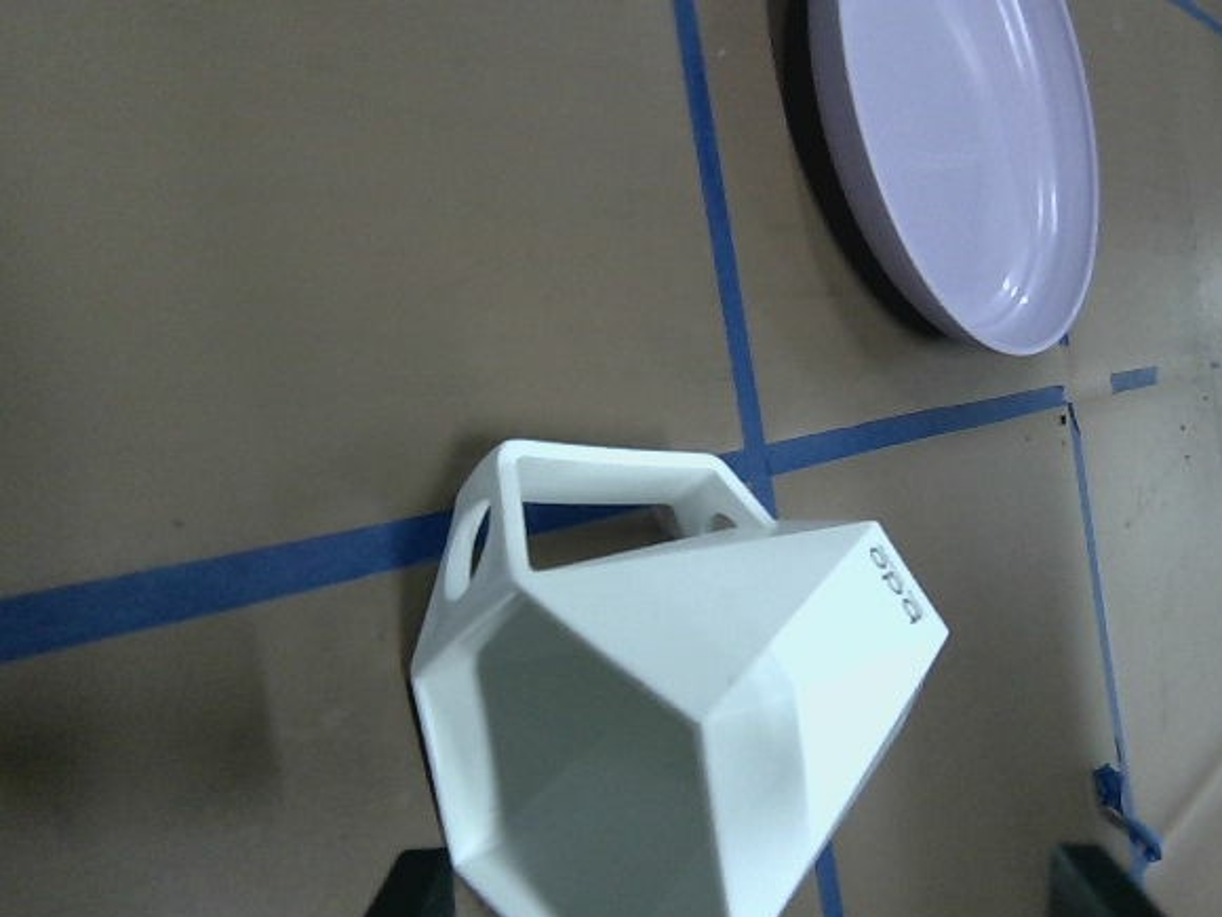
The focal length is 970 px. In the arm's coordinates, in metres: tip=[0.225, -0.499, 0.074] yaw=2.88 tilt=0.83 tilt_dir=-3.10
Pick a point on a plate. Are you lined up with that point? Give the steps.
Plate: pixel (953, 100)
Where the gripper would land, going straight down: (741, 856)
Offset right in the image ≈ 0.215 m
Offset up in the image ≈ 0.247 m
Image right, in the arm's axes = (cos(yaw), sin(yaw)) = (cos(2.88), sin(2.88)) = (-0.966, 0.259)
Image up, in the arm's axes = (-sin(yaw), cos(yaw)) = (-0.259, -0.966)
Move = offset right × image right + offset up × image up = 0.215 × (-0.966, 0.259) + 0.247 × (-0.259, -0.966) = (-0.272, -0.183) m
New position = tip + move = (0.225, -0.499) + (-0.272, -0.183) = (-0.047, -0.682) m
Length of the move = √((-0.272)² + (-0.183)²) = 0.328 m
Lined up (within 0.02 m)? 0.328 ≥ 0.02, so no
